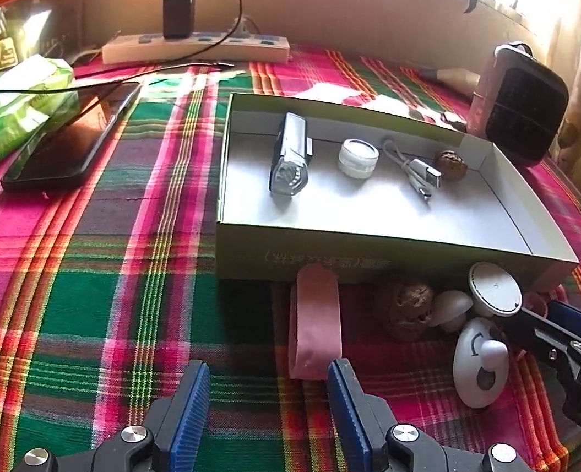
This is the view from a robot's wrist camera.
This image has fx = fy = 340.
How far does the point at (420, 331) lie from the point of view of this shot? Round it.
roughly 14 cm
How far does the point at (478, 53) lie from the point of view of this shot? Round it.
roughly 54 cm
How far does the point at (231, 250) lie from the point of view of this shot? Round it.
roughly 14 cm
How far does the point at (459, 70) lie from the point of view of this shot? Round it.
roughly 50 cm
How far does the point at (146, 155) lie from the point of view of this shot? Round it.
roughly 22 cm
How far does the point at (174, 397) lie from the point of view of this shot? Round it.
roughly 9 cm
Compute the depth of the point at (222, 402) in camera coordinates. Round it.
roughly 12 cm
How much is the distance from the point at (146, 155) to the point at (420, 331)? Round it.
roughly 21 cm
